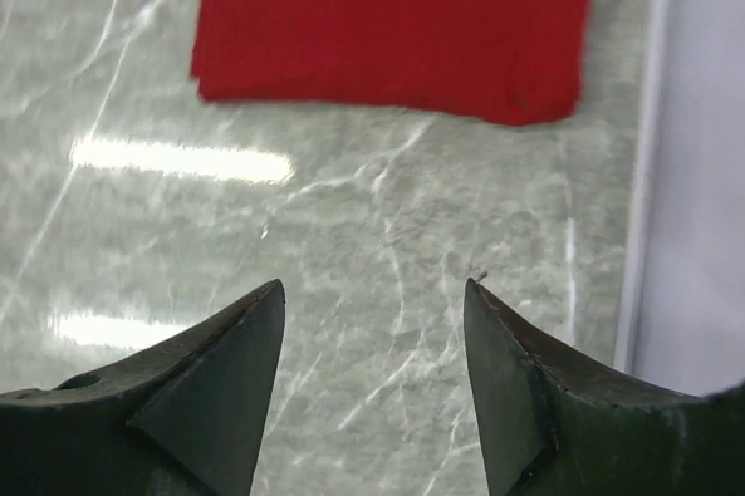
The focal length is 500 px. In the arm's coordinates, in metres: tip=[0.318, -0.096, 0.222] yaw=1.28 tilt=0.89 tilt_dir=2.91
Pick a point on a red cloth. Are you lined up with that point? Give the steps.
Red cloth: at (464, 24)
Going straight down, the gripper lands at: (403, 260)
Offset right in the image ≈ 0.042 m
Offset up in the image ≈ 0.160 m
Image right, in the arm's axes = (cos(yaw), sin(yaw)) = (cos(1.28), sin(1.28)) = (0.287, 0.958)
Image up, in the arm's axes = (-sin(yaw), cos(yaw)) = (-0.958, 0.287)
Move = offset right × image right + offset up × image up = 0.042 × (0.287, 0.958) + 0.160 × (-0.958, 0.287) = (-0.141, 0.086) m
Goal = tip + move = (0.318, -0.096) + (-0.141, 0.086) = (0.177, -0.010) m
Length of the move = √((-0.141)² + 0.086²) = 0.165 m
Lined up (within 0.02 m)? 0.165 ≥ 0.02, so no
